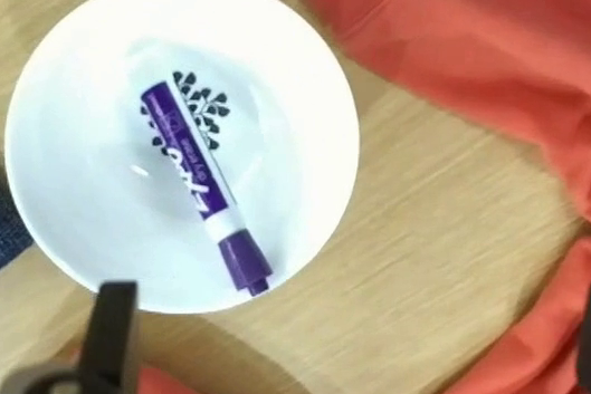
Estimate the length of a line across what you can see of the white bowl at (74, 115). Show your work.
Real size ≈ 14.7 cm
Opposite edges: (5, 144), (359, 144)
Size in pixels = 359 − 5 = 354 px
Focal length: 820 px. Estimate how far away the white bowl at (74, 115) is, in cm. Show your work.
Depth = focal length × real size / size in pixels = 820 × 14.7 / 354 = 34.1 cm
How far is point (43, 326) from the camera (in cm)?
44.7
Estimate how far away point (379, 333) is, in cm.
45.6
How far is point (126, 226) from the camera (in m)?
0.40
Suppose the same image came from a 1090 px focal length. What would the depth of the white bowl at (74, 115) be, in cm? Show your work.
Depth = focal length × real size / size in pixels = 1090 × 14.7 / 354 = 45.3 cm
